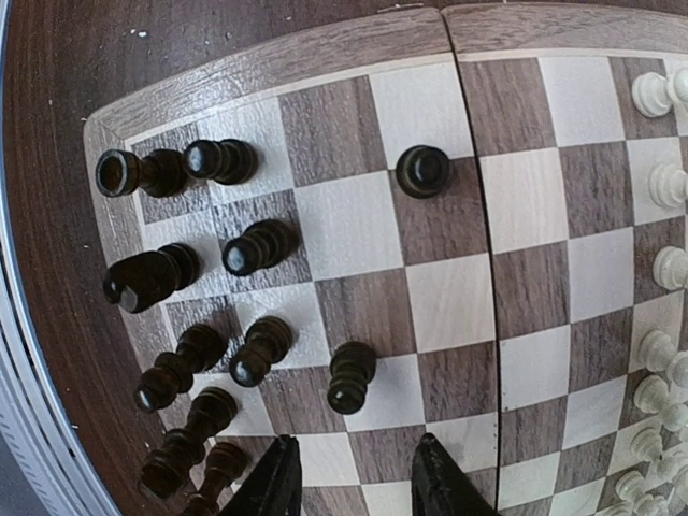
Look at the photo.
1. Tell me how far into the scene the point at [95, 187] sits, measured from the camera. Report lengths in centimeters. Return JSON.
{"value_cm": 12.0}
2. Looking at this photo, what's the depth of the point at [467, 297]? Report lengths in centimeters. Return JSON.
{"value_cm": 11.4}
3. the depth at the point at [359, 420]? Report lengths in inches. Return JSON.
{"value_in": 5.0}
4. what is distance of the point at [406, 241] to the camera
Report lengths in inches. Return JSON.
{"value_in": 4.4}
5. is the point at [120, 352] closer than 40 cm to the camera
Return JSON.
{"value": true}
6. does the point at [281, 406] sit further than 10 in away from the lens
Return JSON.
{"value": false}
